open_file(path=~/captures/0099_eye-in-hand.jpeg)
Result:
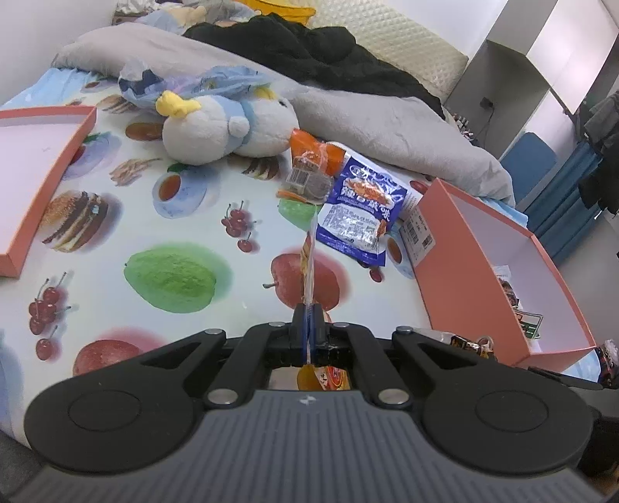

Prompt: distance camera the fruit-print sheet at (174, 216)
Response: 310mm.

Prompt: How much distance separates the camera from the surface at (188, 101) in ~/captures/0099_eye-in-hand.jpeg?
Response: I'd estimate 316mm.

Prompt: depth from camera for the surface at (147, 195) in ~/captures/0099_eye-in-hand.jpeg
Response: The surface at (147, 195) in ~/captures/0099_eye-in-hand.jpeg sits about 312mm away.

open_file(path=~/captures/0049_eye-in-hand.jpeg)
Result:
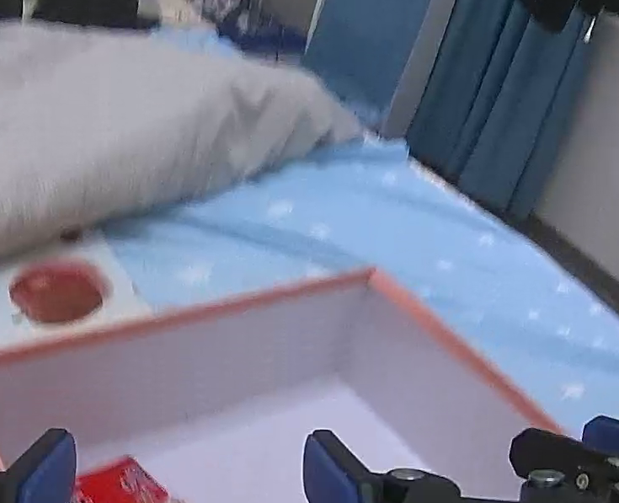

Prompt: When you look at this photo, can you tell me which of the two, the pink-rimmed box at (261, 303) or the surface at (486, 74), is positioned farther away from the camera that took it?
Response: The surface at (486, 74) lies farther out.

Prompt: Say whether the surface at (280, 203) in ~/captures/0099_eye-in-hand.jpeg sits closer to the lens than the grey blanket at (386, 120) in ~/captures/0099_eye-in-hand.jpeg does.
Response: yes

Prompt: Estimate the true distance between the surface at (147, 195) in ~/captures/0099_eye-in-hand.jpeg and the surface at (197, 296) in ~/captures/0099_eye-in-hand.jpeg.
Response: Best guess: 154mm.

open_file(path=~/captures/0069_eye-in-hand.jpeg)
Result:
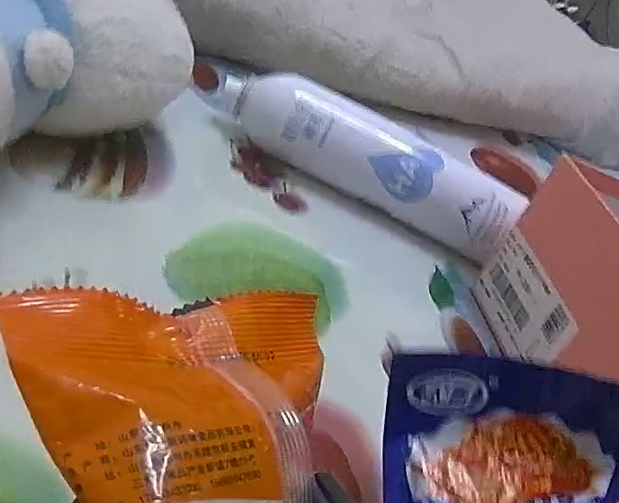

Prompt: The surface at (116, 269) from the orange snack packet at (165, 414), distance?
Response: They're about 220mm apart.

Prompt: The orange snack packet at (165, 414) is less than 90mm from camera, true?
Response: no

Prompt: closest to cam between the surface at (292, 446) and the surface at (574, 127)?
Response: The surface at (292, 446) is closer.

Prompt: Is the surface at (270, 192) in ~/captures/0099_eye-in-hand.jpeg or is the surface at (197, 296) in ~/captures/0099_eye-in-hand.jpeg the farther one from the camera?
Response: That's the surface at (270, 192) in ~/captures/0099_eye-in-hand.jpeg.

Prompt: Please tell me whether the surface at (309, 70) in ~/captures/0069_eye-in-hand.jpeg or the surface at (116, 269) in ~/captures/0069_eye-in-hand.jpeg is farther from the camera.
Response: The surface at (309, 70) in ~/captures/0069_eye-in-hand.jpeg is deeper.

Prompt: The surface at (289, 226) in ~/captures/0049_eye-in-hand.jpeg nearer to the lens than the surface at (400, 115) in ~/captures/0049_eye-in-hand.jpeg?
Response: yes

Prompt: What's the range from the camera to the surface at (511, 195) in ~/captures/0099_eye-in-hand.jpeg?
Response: About 879mm from the camera.

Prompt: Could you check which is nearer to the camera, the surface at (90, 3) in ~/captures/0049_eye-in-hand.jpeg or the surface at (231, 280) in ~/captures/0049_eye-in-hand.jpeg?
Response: That would be the surface at (231, 280) in ~/captures/0049_eye-in-hand.jpeg.

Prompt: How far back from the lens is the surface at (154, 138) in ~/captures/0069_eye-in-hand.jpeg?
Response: Roughly 422mm from the viewpoint.

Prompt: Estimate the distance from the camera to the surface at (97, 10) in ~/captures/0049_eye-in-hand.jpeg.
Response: About 1256mm.

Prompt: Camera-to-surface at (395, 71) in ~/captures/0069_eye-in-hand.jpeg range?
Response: I'd say 583mm.

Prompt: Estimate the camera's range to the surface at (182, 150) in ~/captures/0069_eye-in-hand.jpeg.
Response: Its depth is about 427mm.

